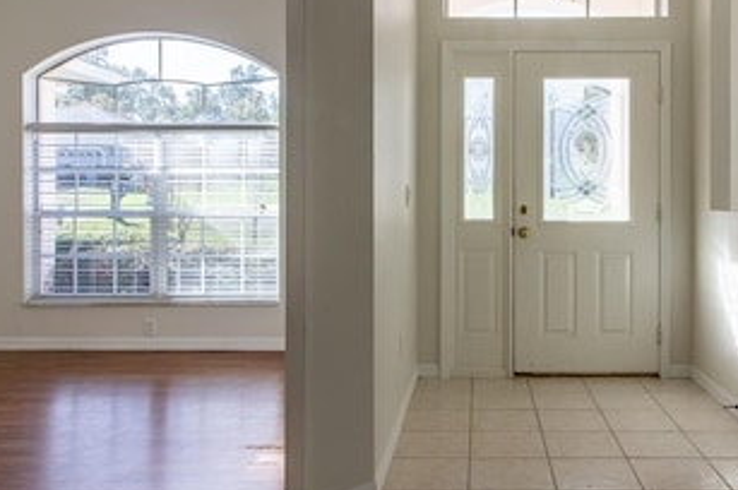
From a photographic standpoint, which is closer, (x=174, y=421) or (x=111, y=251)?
(x=174, y=421)

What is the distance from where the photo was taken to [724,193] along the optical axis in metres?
4.19

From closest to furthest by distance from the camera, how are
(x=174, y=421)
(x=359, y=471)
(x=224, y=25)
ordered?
1. (x=359, y=471)
2. (x=174, y=421)
3. (x=224, y=25)

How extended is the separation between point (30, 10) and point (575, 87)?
436 cm

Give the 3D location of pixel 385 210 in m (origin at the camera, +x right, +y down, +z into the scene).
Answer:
(0.09, -0.17, 3.29)

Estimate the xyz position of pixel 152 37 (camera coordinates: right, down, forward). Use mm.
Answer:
(-1730, -1720, 6063)

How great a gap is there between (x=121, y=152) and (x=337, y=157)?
3.93 m

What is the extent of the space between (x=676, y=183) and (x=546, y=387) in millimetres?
1653

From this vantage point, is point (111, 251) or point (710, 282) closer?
point (710, 282)

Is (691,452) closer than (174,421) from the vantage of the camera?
Yes

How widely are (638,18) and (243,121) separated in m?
3.23

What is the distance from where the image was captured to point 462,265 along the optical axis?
16.2 ft

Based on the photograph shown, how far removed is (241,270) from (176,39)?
197 centimetres

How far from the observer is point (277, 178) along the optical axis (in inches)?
235

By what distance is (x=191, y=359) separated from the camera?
227 inches

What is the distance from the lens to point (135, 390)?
16.2 ft

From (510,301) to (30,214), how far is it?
398 cm

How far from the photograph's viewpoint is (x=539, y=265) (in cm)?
486

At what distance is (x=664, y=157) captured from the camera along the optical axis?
466 centimetres

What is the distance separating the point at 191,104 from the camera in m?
6.09

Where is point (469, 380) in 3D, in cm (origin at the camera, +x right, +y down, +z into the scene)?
(71, 91, 484)

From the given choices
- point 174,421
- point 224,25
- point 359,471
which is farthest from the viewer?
point 224,25

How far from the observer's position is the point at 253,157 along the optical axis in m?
6.06
